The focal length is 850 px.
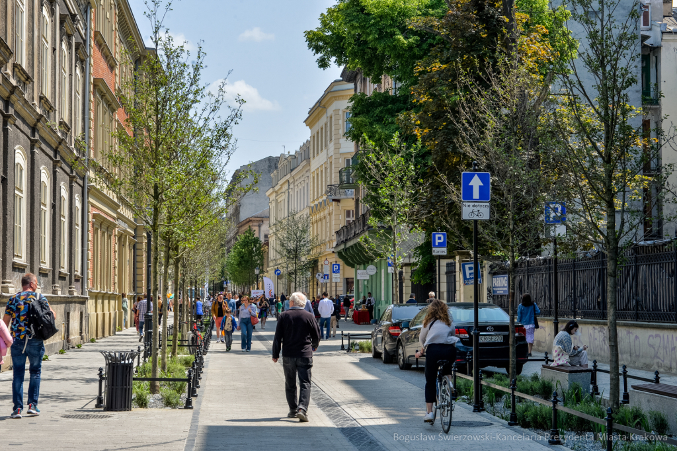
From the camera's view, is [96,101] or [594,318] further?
[96,101]

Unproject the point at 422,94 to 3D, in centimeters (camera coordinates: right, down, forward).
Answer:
(248, -384, 2491)

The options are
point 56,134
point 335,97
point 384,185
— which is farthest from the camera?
point 335,97

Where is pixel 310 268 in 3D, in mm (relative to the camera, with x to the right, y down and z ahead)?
(-2155, 3270, 64875)

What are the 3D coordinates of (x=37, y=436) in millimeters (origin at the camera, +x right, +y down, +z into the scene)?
(-3257, 2277, 9148)

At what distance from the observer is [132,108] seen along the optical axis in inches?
579

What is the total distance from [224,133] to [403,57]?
15.0 meters

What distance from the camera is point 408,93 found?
103ft

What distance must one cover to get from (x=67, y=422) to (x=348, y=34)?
73.6 ft

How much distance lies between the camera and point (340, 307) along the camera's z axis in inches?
1978

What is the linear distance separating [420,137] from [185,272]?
47.5 ft

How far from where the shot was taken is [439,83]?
24.4m

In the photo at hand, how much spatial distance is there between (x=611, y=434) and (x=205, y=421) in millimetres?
5106

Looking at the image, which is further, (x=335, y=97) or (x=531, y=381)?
(x=335, y=97)

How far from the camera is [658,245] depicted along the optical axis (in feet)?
54.5

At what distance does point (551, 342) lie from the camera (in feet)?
73.7

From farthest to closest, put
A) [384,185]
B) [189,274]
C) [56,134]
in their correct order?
[189,274] > [384,185] > [56,134]

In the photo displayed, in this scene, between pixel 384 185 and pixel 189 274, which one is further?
pixel 189 274

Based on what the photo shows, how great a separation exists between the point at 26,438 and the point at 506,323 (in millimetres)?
10519

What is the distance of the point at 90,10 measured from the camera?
29.4 m

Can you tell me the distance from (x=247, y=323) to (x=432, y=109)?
855 cm

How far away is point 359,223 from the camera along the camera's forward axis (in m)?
49.2

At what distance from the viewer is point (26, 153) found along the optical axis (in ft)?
65.3
